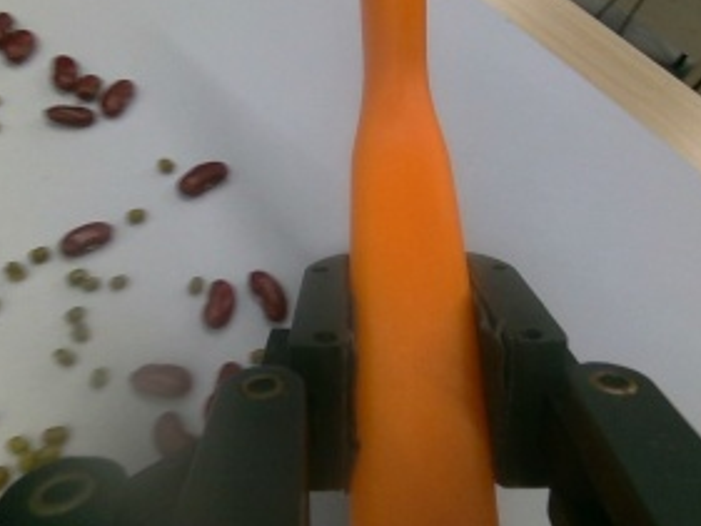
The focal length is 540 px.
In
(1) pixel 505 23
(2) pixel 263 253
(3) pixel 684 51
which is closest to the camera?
(2) pixel 263 253

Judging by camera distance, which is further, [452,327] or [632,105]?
[632,105]

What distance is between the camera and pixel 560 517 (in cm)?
7.1

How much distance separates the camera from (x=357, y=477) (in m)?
0.08

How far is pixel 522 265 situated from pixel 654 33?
125.9 cm

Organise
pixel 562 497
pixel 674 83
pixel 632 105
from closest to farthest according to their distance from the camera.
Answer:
pixel 562 497 < pixel 632 105 < pixel 674 83

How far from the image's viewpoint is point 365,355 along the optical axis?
84mm

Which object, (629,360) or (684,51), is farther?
(684,51)

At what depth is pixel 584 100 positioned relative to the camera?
254 mm

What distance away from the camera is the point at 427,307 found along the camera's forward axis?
0.270 ft

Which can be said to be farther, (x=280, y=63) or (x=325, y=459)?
(x=280, y=63)

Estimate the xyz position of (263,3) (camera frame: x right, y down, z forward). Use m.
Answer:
(-0.038, -0.113, 0.236)

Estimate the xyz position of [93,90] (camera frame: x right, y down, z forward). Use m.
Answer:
(-0.087, -0.058, 0.185)

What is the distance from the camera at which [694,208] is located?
0.23 metres

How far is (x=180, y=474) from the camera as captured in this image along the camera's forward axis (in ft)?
0.21

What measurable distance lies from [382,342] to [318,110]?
145mm

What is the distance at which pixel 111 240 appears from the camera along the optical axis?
160 mm

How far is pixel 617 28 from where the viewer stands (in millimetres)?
1185

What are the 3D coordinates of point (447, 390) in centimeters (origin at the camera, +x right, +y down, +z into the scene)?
(1.4, 1.9, 8.0)

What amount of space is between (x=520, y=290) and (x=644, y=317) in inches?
5.09

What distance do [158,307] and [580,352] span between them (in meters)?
0.13

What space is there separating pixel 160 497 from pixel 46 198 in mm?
130

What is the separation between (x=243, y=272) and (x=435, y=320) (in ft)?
0.31
